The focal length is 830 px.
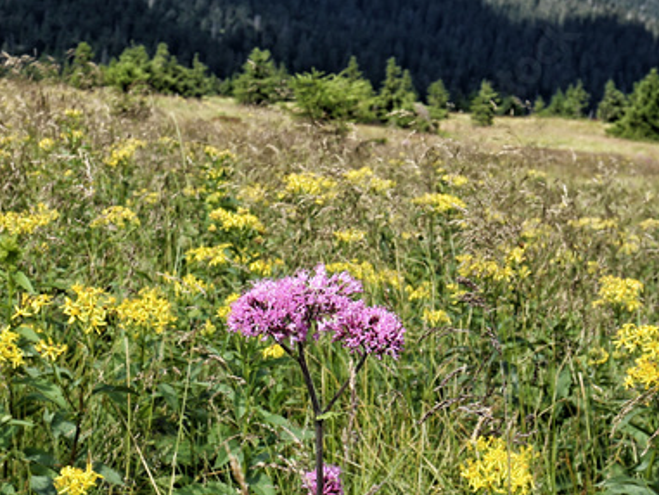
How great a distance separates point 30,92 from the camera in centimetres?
780

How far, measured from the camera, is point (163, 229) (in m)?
5.13

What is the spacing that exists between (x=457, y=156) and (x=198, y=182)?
2.68 m

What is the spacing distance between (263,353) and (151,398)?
0.44 meters

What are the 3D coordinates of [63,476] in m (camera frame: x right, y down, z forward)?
(-0.78, 0.66, 2.43)

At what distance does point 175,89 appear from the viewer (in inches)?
1382

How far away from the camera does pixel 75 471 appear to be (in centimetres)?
242

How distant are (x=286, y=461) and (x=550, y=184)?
4824mm

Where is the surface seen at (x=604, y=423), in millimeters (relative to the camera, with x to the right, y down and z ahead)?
(1161, 734, 3691)

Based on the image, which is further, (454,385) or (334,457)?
(454,385)

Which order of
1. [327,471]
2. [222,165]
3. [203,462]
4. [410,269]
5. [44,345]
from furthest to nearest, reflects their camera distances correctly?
[222,165] > [410,269] > [203,462] > [44,345] > [327,471]

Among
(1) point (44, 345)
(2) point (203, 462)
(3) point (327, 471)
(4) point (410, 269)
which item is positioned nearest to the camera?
(3) point (327, 471)

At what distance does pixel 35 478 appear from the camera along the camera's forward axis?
8.47 feet

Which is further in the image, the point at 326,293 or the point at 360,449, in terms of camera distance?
the point at 360,449

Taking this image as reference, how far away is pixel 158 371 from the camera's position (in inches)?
136

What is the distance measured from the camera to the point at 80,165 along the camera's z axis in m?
5.35

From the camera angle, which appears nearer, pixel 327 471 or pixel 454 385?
pixel 327 471

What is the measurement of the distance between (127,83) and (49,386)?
25.4 ft

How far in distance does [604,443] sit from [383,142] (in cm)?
502

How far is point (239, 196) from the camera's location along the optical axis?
536 centimetres

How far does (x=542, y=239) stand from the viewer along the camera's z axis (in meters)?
4.77

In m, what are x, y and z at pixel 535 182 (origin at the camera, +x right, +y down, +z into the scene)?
(1.58, -0.52, 6.51)

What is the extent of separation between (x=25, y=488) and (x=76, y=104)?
17.7ft
